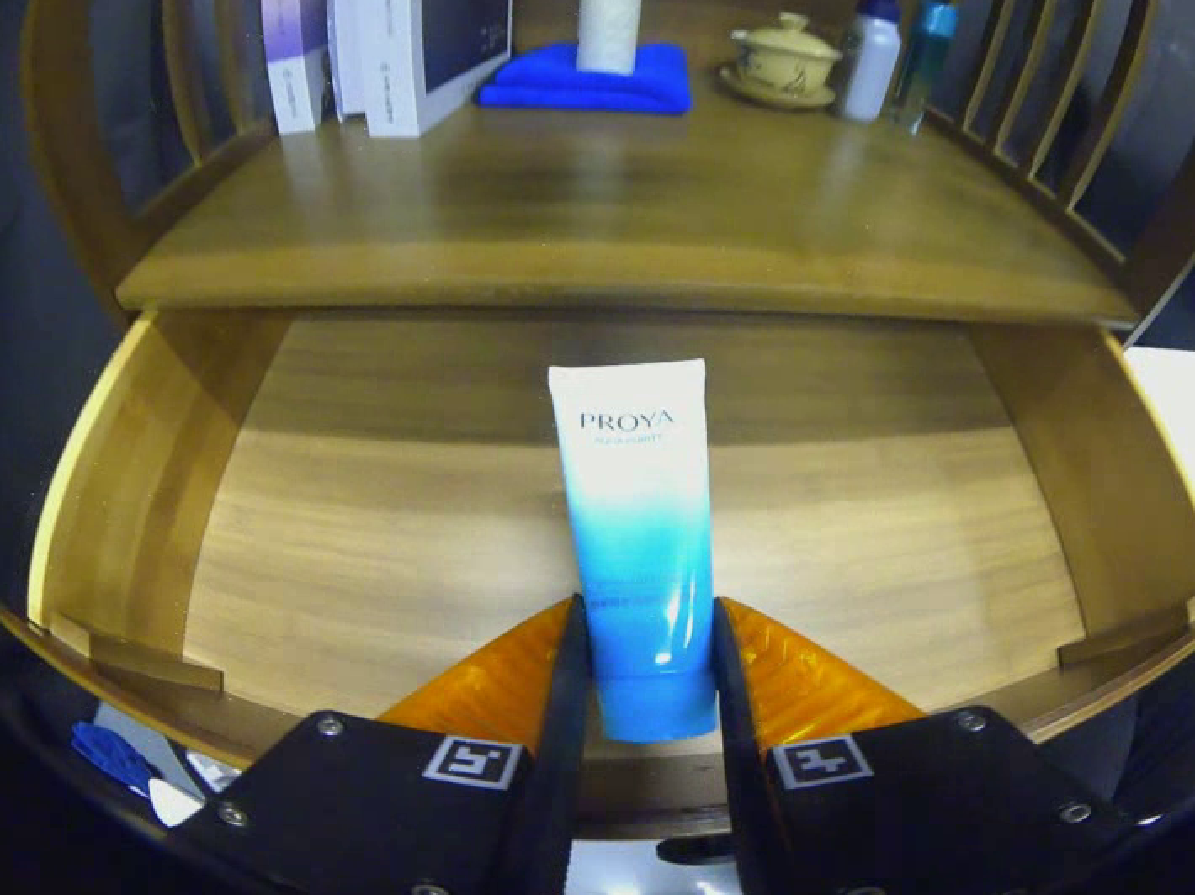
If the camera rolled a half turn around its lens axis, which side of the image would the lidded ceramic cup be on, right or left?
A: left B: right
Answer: A: left
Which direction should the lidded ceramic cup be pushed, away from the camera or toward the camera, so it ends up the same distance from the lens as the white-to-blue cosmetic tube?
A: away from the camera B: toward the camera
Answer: B: toward the camera
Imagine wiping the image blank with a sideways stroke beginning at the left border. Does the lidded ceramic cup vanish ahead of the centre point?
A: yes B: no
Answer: B: no
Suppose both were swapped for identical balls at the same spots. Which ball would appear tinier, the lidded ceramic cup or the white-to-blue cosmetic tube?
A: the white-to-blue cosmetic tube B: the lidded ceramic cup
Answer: B: the lidded ceramic cup
